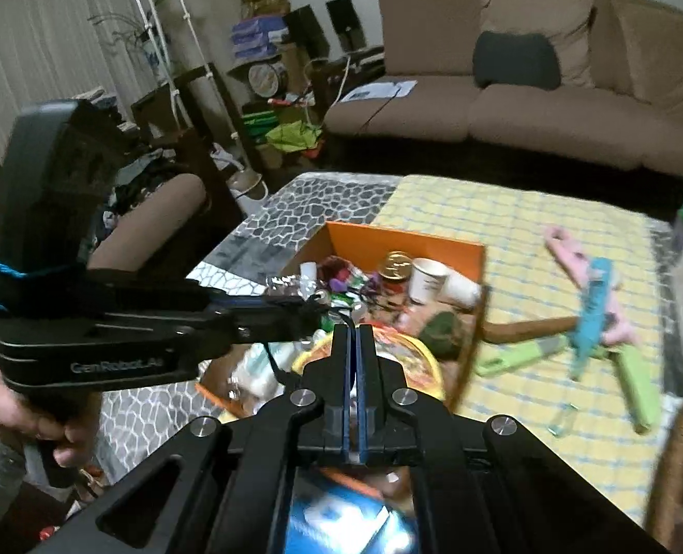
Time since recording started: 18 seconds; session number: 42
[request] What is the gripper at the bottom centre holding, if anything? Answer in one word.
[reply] nothing
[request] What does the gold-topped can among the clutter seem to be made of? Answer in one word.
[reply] metal
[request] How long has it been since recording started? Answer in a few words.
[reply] 18 seconds
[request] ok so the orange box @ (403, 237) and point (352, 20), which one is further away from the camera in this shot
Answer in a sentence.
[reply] Of the orange box @ (403, 237) and point (352, 20), the one sitting further away is point (352, 20).
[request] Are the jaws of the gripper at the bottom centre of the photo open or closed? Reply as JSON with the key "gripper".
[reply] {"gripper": "closed"}
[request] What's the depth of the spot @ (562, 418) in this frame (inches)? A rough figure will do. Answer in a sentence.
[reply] The estimated depth of the spot @ (562, 418) from the camera is 11 inches.
